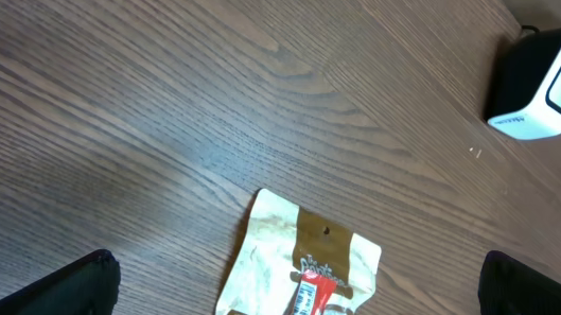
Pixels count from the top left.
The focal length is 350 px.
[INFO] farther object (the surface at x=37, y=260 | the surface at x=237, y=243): surface at x=237, y=243
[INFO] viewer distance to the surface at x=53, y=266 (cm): 23.1
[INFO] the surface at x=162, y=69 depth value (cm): 25.4
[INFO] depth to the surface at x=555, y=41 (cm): 36.0
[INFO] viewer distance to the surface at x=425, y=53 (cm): 37.1
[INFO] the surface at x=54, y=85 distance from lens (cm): 22.6
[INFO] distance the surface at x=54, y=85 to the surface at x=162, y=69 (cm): 6.8
